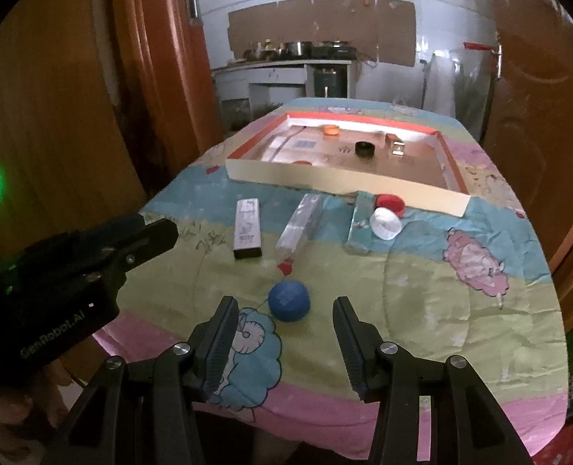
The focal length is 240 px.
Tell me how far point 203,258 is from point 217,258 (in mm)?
14

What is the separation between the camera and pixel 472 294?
0.508 ft

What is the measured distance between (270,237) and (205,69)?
0.35m

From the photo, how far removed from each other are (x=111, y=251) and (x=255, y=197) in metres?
0.20

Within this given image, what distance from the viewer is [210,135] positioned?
41.0 centimetres

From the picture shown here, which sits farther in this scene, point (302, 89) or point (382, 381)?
point (302, 89)

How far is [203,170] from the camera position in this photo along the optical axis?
0.35 metres

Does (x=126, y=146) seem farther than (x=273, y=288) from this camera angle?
Yes

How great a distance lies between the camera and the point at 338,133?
0.41 meters

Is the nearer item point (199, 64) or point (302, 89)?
point (199, 64)

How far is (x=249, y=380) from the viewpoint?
13.3cm

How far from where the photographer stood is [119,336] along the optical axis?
15.6 cm

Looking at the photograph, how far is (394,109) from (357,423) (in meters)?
0.71

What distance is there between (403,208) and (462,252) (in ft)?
0.25

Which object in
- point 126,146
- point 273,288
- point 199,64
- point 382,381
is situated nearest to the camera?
point 382,381

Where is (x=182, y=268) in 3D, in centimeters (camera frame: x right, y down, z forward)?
(-9.7, 3.3, 20.8)

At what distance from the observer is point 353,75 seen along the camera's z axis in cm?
149.9

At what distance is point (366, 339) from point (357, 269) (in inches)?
4.48

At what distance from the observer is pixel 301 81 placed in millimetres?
1577

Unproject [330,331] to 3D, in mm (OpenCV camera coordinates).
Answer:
(30, 68, 154)

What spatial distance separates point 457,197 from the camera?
0.677 ft

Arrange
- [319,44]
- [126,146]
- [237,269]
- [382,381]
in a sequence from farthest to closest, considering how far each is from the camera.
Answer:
[319,44], [126,146], [237,269], [382,381]

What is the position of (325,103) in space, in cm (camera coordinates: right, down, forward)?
(11.3, -37.6, 62.4)
